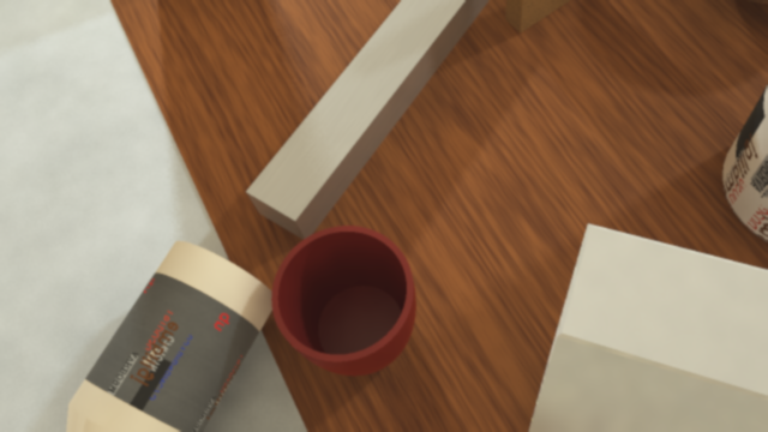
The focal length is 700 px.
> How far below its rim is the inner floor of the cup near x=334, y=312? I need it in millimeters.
42
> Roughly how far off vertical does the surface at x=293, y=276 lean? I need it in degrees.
2
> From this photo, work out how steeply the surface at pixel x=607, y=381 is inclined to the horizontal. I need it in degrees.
90
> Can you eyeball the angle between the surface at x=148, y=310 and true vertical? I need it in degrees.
71
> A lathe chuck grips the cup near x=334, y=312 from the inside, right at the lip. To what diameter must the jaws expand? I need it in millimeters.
48
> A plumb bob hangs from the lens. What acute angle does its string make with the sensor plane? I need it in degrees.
62
